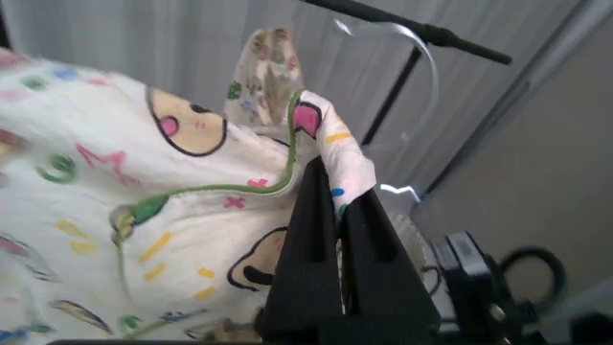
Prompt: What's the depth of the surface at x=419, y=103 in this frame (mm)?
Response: 1619 mm

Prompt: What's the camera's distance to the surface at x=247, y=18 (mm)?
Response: 1115 mm

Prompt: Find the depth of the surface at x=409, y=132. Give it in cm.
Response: 174.3 cm

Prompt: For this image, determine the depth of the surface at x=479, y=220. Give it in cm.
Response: 155.8 cm

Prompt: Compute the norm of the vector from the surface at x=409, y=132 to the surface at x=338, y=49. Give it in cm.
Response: 69.9 cm

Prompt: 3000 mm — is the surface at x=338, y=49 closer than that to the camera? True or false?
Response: true

